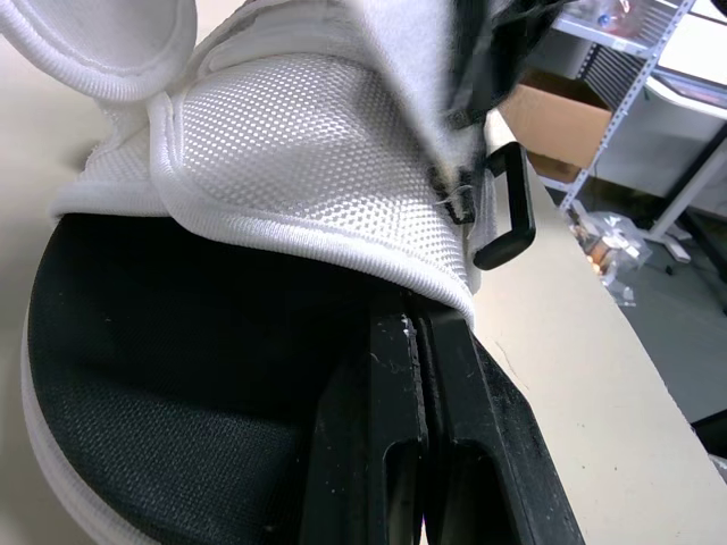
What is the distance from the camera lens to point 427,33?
0.066 metres

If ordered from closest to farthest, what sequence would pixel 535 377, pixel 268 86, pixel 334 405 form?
pixel 334 405, pixel 268 86, pixel 535 377

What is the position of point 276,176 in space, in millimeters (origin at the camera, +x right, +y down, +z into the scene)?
(-14, -15, 72)

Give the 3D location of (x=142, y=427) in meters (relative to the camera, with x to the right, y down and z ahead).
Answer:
(-0.040, 0.028, 0.080)

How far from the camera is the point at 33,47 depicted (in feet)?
0.232

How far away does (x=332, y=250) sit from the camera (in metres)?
0.068

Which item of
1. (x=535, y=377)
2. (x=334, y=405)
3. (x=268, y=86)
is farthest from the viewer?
(x=535, y=377)

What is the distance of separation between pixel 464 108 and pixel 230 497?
0.076 m

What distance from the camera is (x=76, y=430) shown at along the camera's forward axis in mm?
76

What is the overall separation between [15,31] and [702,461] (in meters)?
0.187

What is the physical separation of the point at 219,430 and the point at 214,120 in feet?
0.187

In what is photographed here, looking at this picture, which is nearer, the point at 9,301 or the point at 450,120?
the point at 450,120

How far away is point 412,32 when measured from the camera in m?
0.064

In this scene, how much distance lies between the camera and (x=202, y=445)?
0.262 feet

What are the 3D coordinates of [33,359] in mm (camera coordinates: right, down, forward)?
(-63, 17, 83)

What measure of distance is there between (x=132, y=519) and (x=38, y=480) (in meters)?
0.019

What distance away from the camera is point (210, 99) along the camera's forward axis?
85mm

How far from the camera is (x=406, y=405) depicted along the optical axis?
2.34 inches

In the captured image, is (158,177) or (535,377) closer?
(158,177)

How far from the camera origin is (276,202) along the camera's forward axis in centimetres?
6.9

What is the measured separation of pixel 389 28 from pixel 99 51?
54mm

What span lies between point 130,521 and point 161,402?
0.067 feet

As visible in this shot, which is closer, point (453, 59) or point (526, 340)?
point (453, 59)
